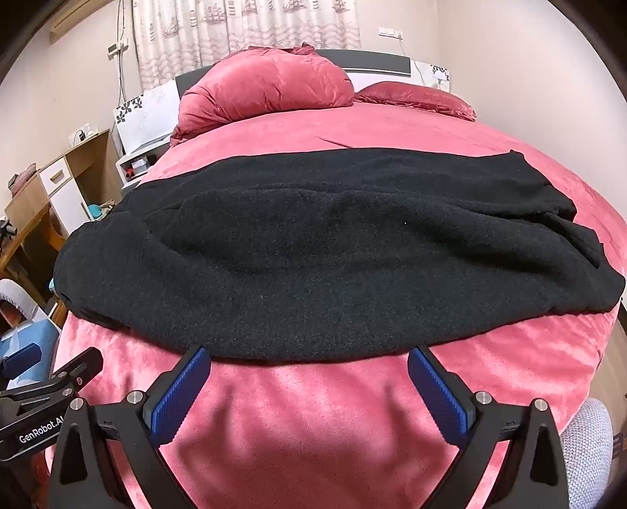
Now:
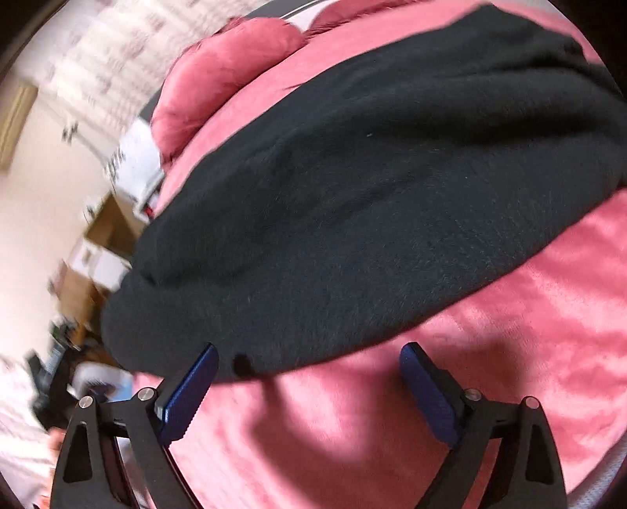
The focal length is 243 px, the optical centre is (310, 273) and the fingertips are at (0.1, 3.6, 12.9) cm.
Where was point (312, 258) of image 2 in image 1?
[328, 289]
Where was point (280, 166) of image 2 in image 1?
[336, 212]
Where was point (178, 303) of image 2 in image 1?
[186, 272]
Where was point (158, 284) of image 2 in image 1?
[165, 244]
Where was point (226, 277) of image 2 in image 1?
[242, 271]
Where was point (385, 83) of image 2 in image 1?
[418, 188]
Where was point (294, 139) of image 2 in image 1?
[354, 199]
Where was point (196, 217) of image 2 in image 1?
[245, 209]
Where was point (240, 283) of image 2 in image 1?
[255, 282]
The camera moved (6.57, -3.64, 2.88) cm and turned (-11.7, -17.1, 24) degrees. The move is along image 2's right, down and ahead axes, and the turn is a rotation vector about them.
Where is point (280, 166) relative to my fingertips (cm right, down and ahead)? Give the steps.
In image 1: (336, 212)
Lens distortion: small
With the camera's turn undone = (336, 212) rotated by (11.7, 17.1, -24) degrees = (374, 128)
Shift in x = 374 − 280 = 94 px
Pixels from centre = 374 − 310 = 64 px
Depth = (focal length × move right − pixels from centre × move ahead) ÷ shift = (243 × 6.57 − 64 × 2.88) ÷ 94 = (1596.51 − 184.32) ÷ 94 = 1412.19 ÷ 94 = 15.0 cm
Right of the camera ≈ -2.0 cm
Down from the camera ≈ -7.2 cm
From the fingertips = (right, down, depth) − fingertips = (-2.0, -7.2, 15.0) − (0.1, 3.6, 12.9) = (-2.1, -10.8, 2.1) cm
Is that point where the fingertips would close? no
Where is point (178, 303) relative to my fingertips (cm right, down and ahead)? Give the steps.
In image 1: (186, 272)
Lens distortion: significant, but it mostly cancels in the depth
With the camera's turn undone = (186, 272) rotated by (11.7, 17.1, -24) degrees = (265, 257)
Shift in x = 265 − 178 = 87 px
Pixels from centre = 265 − 310 = -45 px
Depth = (focal length × move right − pixels from centre × move ahead) ÷ shift = (243 × 6.57 − (-45) × 2.88) ÷ 87 = (1596.51 − (-129.6)) ÷ 87 = 1726.11 ÷ 87 = 19.8 cm
Right of the camera ≈ -12.2 cm
Down from the camera ≈ 2.8 cm
From the fingertips = (right, down, depth) − fingertips = (-12.2, 2.8, 19.8) − (0.1, 3.6, 12.9) = (-12.3, -0.8, 6.9) cm
Is that point where the fingertips would close? no
